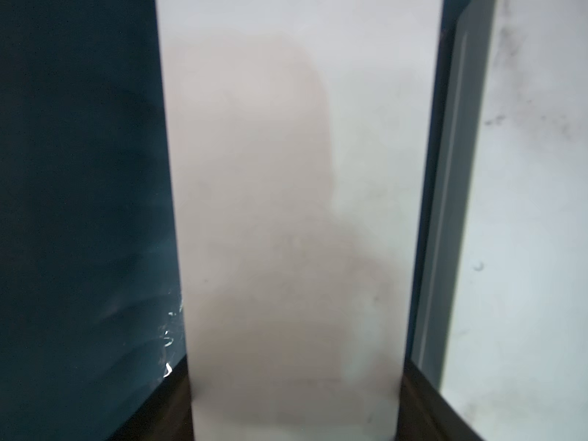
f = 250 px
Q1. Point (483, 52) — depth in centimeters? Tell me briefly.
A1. Around 8.3 centimeters.

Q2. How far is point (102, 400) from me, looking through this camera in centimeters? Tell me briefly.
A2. About 12.0 centimeters from the camera.

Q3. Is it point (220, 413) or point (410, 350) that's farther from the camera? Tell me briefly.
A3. Point (410, 350) is the more distant one.

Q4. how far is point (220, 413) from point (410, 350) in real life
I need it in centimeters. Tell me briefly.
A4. Around 9.1 centimeters, point to point.

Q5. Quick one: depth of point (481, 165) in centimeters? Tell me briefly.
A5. 8.6 centimeters from the camera.

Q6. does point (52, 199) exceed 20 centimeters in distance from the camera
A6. No

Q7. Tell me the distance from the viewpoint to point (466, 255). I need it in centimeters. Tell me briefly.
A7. Estimated at 9.0 centimeters.

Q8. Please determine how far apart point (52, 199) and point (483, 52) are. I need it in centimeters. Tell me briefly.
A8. Looks like 15.7 centimeters.

